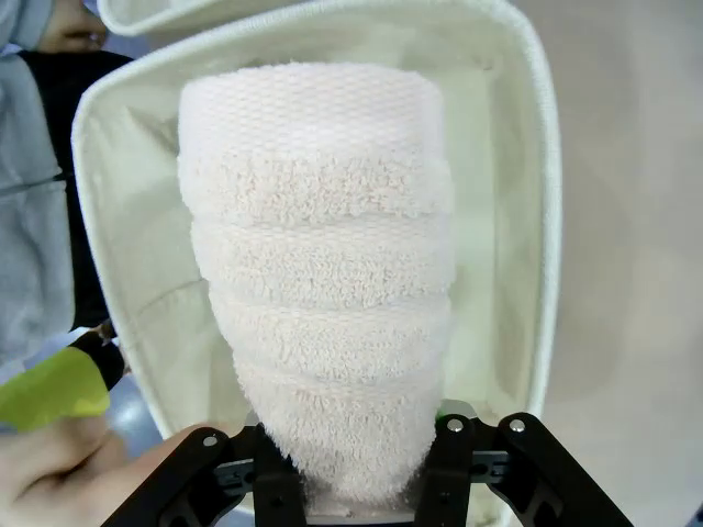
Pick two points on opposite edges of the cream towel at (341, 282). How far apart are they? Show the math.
Actual size ≈ 5.8 cm
Edge pixels: (207, 285), (451, 281)
Apparent size = sqrt((451 - 207)^2 + (285 - 281)^2) = 244 px
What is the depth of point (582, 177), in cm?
23.6
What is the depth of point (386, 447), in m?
0.09
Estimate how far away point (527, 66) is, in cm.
11.2
